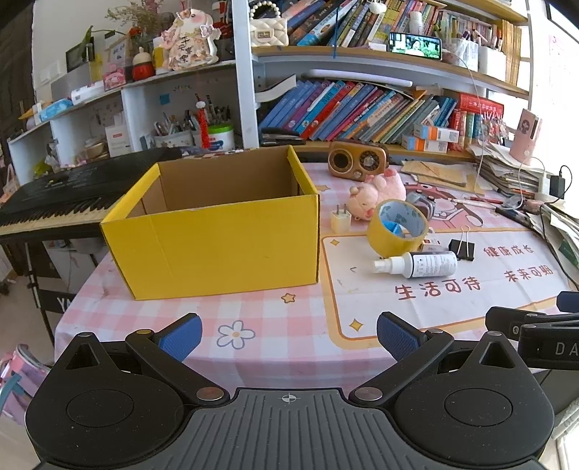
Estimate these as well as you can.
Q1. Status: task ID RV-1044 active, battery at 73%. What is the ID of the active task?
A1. The active task ID is RV-1044.

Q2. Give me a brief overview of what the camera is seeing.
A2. A cluttered room has a table in the middle holding an open box, a roll of tape, a plush toy and other small items. Behind it are shelves packed with books and ornaments, and a piano-style keyboard stands to the left. Dark gripper parts show along the bottom and right of the view.

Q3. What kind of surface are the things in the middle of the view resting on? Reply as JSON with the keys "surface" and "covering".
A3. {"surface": "table", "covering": "pink and white patterned cloth"}

Q4. Where along the depth axis is point <89, 146>, counting from the camera? Use cm.
A4. 80.5

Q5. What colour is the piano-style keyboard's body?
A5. Black

Q6. What's the depth to the yellow box at <217, 246>? Use cm.
A6. 27.7

